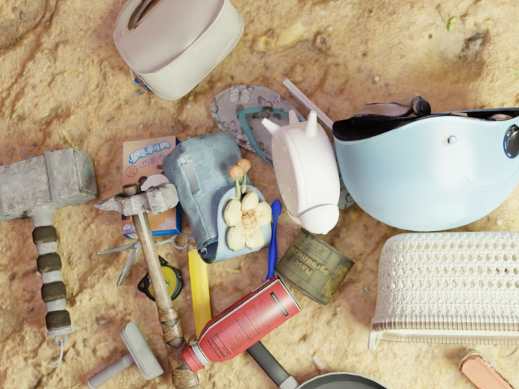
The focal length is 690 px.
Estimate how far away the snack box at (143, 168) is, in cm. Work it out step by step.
Opposite edges: (149, 138), (154, 236)
Real size across the view ≈ 15.0 cm
Apparent size = √((154 - 149)² + (236 - 138)²) = 98 px
Depth = focal length · real size / apparent size = 690 · 15.0 / 98 = 105.6 cm
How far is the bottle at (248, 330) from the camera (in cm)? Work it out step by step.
Opposite edges: (187, 365), (290, 293)
Real size across the view ≈ 17.8 cm
Apparent size = √((290 - 187)² + (365 - 293)²) = 126 px
Depth = focal length · real size / apparent size = 690 · 17.8 / 126 = 97.5 cm
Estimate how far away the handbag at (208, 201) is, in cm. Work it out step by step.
Opposite edges: (193, 137), (241, 255)
Real size across the view ≈ 18.3 cm
Apparent size = √((241 - 193)² + (255 - 137)²) = 127 px
Depth = focal length · real size / apparent size = 690 · 18.3 / 127 = 99.4 cm
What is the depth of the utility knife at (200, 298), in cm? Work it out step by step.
Opposite edges: (193, 249), (200, 336)
Real size across the view ≈ 13.0 cm
Apparent size = √((200 - 193)² + (336 - 249)²) = 87 px
Depth = focal length · real size / apparent size = 690 · 13.0 / 87 = 103.1 cm
